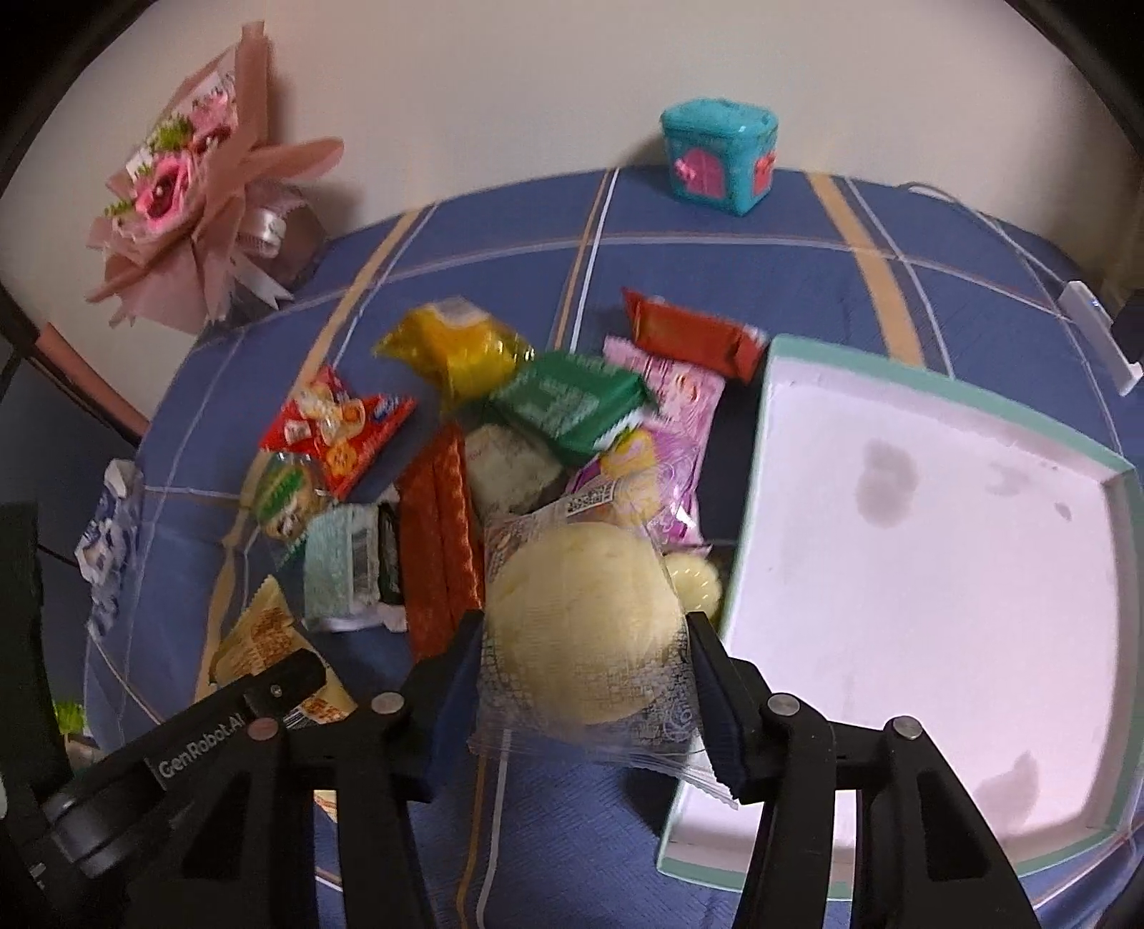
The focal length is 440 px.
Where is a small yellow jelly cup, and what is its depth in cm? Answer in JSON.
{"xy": [698, 583], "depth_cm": 14.4}
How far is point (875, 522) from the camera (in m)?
0.166
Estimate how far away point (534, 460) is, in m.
0.198
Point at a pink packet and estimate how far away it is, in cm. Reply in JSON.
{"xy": [666, 422], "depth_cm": 17.3}
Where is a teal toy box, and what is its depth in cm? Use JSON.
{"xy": [719, 158], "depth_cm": 23.8}
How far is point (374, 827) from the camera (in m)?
0.045
